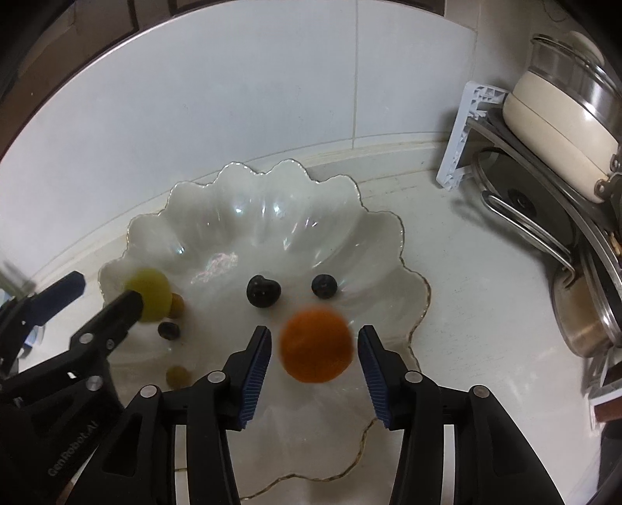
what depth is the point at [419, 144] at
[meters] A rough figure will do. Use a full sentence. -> The point at [419, 144] lies at roughly 0.29 meters from the camera.
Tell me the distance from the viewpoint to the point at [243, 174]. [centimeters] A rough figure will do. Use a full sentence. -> Along the camera's viewing axis, the point at [243, 174] is 23 centimeters out.
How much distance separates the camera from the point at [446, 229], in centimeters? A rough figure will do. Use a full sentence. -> Seen from the camera, the point at [446, 229] lies at a depth of 27 centimeters.
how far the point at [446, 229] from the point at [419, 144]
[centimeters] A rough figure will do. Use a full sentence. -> Between the point at [446, 229] and the point at [419, 144], the distance is 13 centimeters.
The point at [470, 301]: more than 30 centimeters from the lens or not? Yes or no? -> no
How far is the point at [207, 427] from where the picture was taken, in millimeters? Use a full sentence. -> The point at [207, 427] is at a depth of 51 millimeters.
